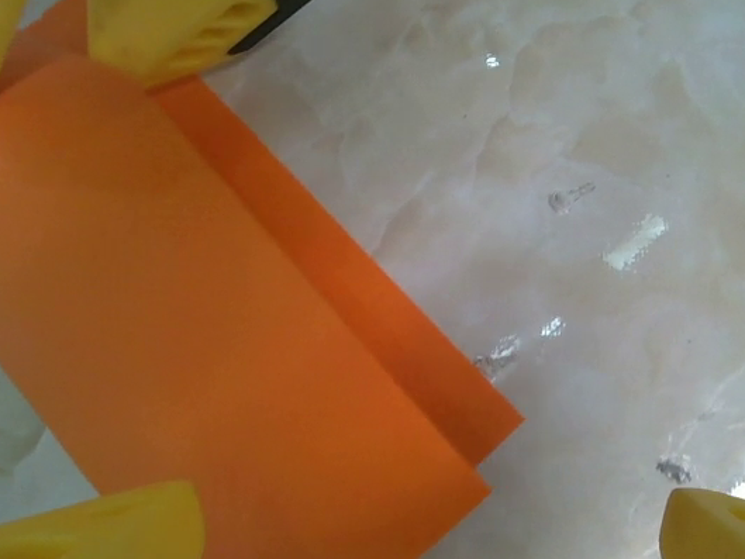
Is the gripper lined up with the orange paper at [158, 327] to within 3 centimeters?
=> no
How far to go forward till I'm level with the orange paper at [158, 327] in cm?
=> ~3.8 centimeters
